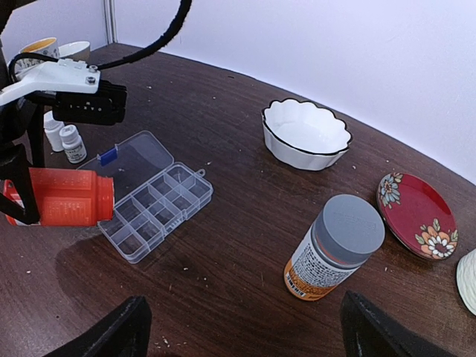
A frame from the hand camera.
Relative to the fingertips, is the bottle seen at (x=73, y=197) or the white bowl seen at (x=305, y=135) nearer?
The bottle.
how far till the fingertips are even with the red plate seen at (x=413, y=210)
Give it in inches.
8.2 inches.
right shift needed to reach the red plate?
Yes.
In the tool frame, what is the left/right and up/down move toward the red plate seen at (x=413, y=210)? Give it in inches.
10.1 inches right; 3.4 inches down.
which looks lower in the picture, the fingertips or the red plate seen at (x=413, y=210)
The fingertips.
